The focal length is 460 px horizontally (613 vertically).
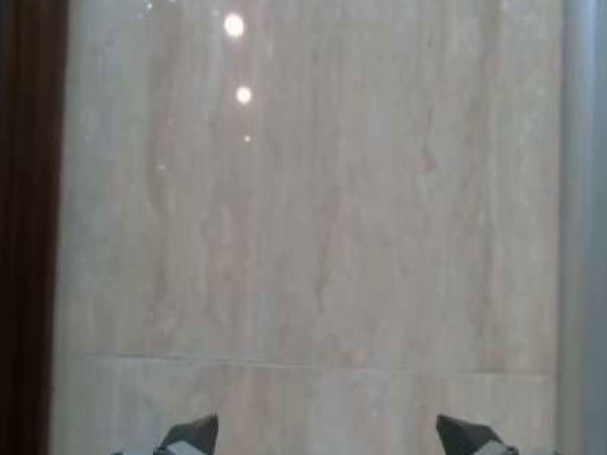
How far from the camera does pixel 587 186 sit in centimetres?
45.1

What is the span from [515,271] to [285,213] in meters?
0.241

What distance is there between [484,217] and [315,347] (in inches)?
7.92

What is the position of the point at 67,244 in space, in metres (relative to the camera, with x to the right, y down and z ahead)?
(-0.224, 0.013, 0.438)

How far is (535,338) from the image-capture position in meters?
0.466

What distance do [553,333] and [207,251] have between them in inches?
14.07

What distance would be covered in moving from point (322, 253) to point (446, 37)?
0.214 meters

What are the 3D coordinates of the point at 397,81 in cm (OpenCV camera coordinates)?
(9.7, -11.1, 48.2)

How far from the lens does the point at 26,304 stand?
0.412 m

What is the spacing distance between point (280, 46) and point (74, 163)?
21.8cm

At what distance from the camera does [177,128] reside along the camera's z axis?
1.501ft

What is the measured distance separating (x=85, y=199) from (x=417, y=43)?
35.1 cm

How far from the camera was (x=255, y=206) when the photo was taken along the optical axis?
457 millimetres

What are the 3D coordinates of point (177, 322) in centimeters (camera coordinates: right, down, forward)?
(-12.0, 6.9, 44.0)

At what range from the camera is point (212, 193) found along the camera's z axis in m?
0.454

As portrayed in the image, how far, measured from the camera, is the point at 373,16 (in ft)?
1.595

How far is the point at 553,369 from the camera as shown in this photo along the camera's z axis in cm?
46.2

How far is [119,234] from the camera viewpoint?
1.454 ft
